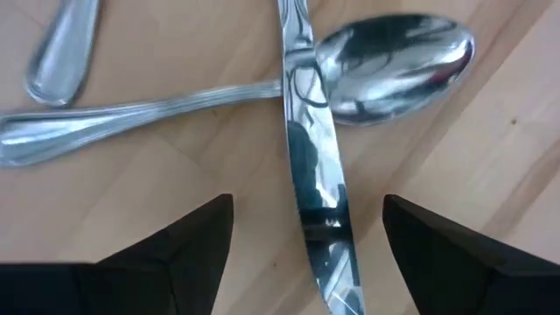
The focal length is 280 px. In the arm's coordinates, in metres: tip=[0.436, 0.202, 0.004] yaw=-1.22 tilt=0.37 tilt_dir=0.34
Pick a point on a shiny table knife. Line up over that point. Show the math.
Shiny table knife: at (317, 187)
Spot straight below the gripper: (307, 208)
Offset right in the picture ≈ 0.002 m
Offset up in the picture ≈ 0.009 m
Picture right, in the arm's axes = (cos(yaw), sin(yaw)) = (cos(-1.22), sin(-1.22)) = (0.344, -0.939)
Picture up, in the arm's axes = (-sin(yaw), cos(yaw)) = (0.939, 0.344)
Move = offset right × picture right + offset up × picture up = 0.002 × (0.344, -0.939) + 0.009 × (0.939, 0.344) = (0.009, 0.001) m
New position = tip + move = (0.436, 0.202) + (0.009, 0.001) = (0.445, 0.203) m
Length of the move = √(0.009² + 0.001²) = 0.009 m
Already lined up (within 0.02 m)? 0.009 < 0.02, so yes
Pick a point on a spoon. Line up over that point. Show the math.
Spoon: at (385, 65)
Spot straight below the gripper: (307, 208)
Offset right in the picture ≈ 0.025 m
Offset up in the picture ≈ 0.051 m
Picture right, in the arm's axes = (cos(yaw), sin(yaw)) = (cos(-1.22), sin(-1.22)) = (0.344, -0.939)
Picture up, in the arm's axes = (-sin(yaw), cos(yaw)) = (0.939, 0.344)
Move = offset right × picture right + offset up × picture up = 0.025 × (0.344, -0.939) + 0.051 × (0.939, 0.344) = (0.056, -0.006) m
New position = tip + move = (0.436, 0.202) + (0.056, -0.006) = (0.492, 0.196) m
Length of the move = √(0.056² + (-0.006)²) = 0.056 m
Already lined up (within 0.02 m)? 0.056 ≥ 0.02, so no
